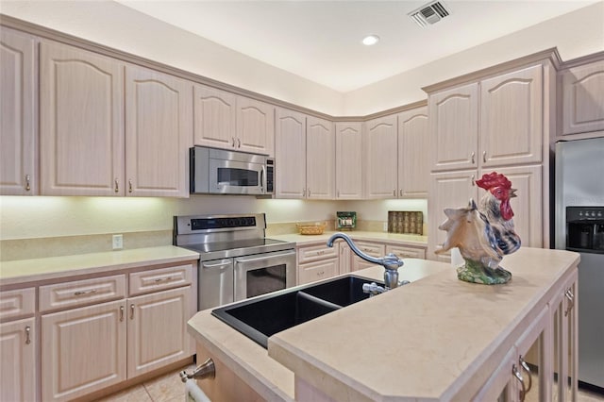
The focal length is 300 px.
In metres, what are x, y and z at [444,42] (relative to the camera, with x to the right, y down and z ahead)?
(1.46, -1.63, 3.04)

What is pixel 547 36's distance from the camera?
2.67m

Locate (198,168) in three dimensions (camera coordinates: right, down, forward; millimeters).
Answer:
(-893, -281, 2553)

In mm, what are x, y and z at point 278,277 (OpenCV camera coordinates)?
(-221, 735, 2824)

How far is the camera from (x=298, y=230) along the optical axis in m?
3.71

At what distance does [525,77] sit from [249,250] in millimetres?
2600

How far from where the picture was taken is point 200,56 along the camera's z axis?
298 centimetres

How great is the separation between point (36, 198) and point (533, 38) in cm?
438

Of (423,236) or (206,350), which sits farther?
(423,236)

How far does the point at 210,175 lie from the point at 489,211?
7.23ft

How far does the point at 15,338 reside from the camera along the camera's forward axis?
1621mm

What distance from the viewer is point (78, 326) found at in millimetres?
1806

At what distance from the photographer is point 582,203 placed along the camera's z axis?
78.8 inches

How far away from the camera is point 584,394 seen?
200cm

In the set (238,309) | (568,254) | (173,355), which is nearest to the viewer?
(238,309)

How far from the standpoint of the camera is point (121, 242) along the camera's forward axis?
243cm

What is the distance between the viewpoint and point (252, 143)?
9.79 feet

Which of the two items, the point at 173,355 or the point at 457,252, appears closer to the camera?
the point at 457,252

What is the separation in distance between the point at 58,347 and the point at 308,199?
261cm

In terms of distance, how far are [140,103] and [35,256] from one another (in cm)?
132

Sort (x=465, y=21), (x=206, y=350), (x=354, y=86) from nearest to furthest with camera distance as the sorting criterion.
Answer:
(x=206, y=350) < (x=465, y=21) < (x=354, y=86)

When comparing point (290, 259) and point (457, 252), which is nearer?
point (457, 252)

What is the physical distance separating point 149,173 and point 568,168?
10.1 feet
